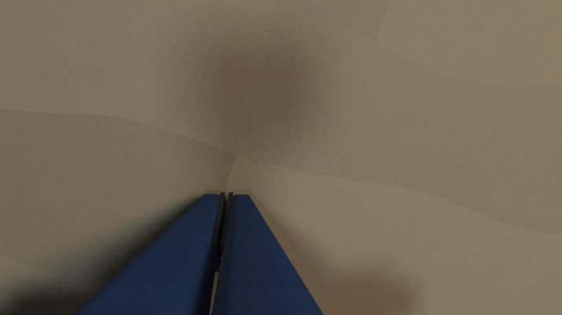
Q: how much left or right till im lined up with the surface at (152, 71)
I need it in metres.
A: 0.019 to the left
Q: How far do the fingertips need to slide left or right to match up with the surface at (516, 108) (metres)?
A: 0.088 to the right
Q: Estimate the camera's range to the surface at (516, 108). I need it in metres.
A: 0.147
